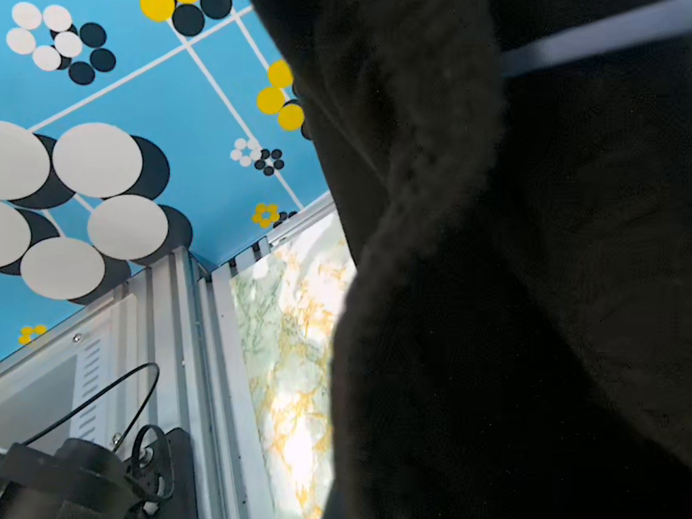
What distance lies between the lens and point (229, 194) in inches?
23.26

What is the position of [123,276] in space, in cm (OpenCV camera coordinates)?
(-24.7, 1.4, 61.3)

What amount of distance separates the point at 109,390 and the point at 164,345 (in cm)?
6.1

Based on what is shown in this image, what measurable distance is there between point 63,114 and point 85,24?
0.08 metres

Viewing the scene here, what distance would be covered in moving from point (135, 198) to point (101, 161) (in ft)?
0.16

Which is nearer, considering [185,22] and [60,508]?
[60,508]

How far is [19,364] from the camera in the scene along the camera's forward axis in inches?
24.19

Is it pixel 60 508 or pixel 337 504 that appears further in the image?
pixel 60 508

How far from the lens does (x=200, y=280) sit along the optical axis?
59.2 cm

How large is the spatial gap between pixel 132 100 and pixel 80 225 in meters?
0.14

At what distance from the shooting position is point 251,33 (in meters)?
0.49

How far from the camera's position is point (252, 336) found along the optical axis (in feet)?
1.62

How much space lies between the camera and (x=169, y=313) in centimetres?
55.5

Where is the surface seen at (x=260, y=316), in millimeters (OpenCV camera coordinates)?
(-76, 45, 503)

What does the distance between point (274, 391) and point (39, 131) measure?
1.021 feet

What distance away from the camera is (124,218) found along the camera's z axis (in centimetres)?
57.1

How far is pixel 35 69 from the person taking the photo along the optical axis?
458 mm

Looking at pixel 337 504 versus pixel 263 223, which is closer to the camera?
pixel 337 504

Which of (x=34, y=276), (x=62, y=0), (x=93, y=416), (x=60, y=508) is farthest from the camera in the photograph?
(x=34, y=276)

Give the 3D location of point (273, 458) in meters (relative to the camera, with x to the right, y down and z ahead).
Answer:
(-0.052, 0.132, 0.413)

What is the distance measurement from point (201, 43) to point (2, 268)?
11.98 inches

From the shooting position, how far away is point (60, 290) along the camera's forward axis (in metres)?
0.60

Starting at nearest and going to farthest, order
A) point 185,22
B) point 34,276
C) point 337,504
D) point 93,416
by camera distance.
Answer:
point 337,504
point 185,22
point 93,416
point 34,276
